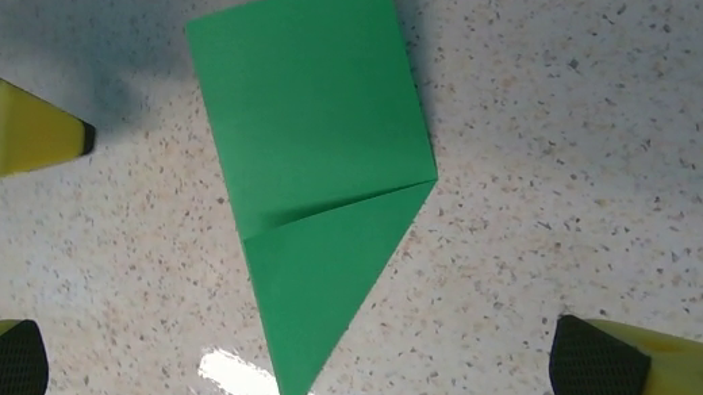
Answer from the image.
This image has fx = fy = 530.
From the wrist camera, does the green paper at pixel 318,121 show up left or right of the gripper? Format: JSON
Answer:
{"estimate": "right"}
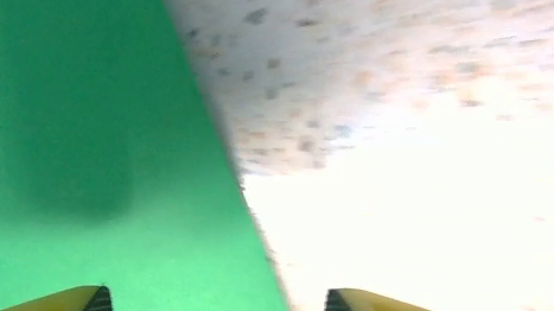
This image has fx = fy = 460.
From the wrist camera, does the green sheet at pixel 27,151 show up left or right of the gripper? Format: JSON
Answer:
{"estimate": "left"}
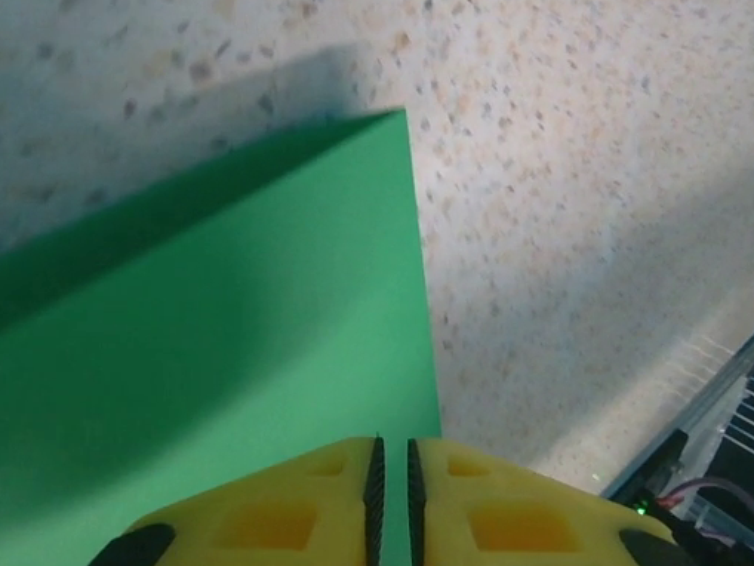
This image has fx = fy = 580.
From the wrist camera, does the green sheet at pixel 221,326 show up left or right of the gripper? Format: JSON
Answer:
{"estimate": "left"}
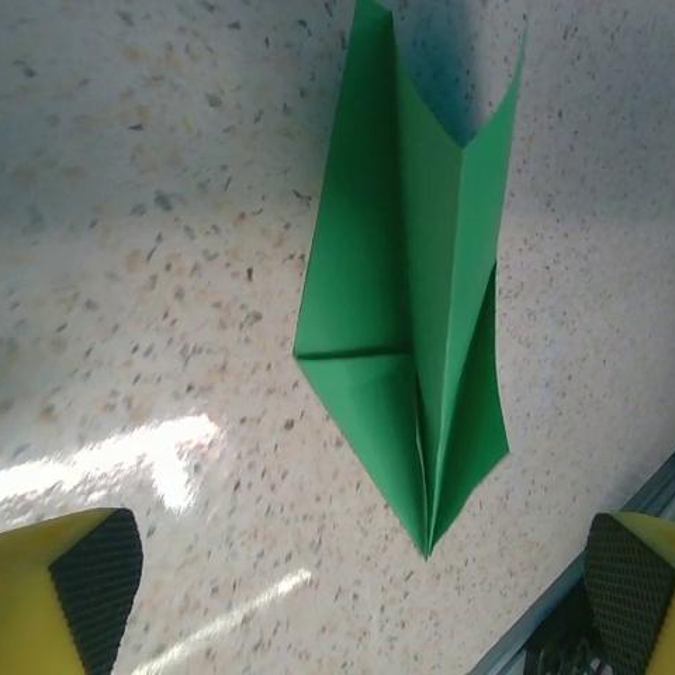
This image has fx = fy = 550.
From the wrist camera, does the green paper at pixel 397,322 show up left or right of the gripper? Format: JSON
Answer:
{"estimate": "right"}
